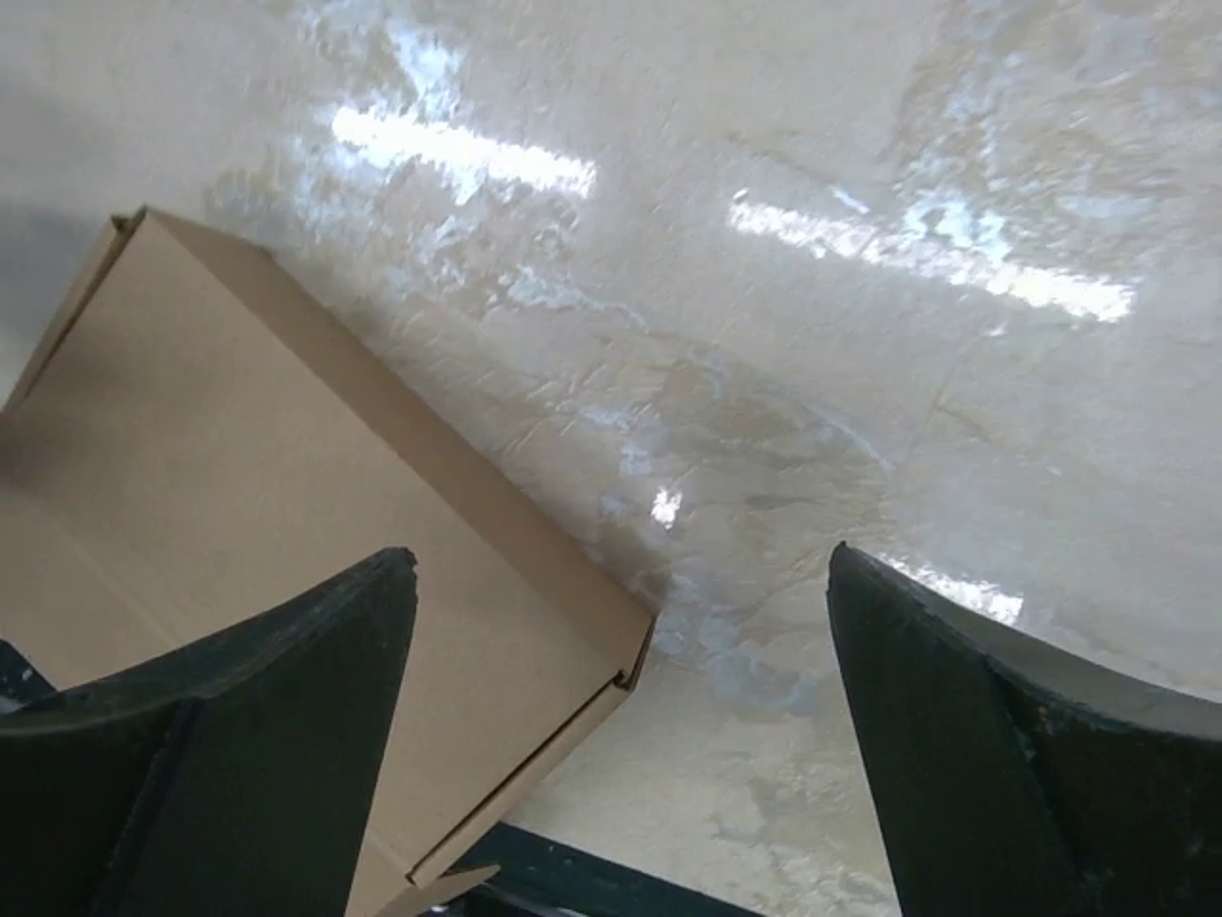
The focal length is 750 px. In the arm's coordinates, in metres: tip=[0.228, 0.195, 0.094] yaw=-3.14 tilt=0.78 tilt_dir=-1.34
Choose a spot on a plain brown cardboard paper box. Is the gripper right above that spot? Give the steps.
Plain brown cardboard paper box: pixel (210, 449)
Going straight down, the gripper lands at: (681, 495)
Offset right in the image ≈ -0.119 m
Offset up in the image ≈ 0.016 m
Image right, in the arm's axes = (cos(yaw), sin(yaw)) = (cos(-3.14), sin(-3.14)) = (-1.000, -0.002)
Image up, in the arm's axes = (-sin(yaw), cos(yaw)) = (0.002, -1.000)
Move = offset right * image right + offset up * image up = -0.119 * (-1.000, -0.002) + 0.016 * (0.002, -1.000) = (0.119, -0.016) m
New position = tip + move = (0.228, 0.195) + (0.119, -0.016) = (0.347, 0.179) m
Length of the move = sqrt(0.119^2 + (-0.016)^2) = 0.120 m
Lined up (within 0.02 m)? 0.120 >= 0.02, so no
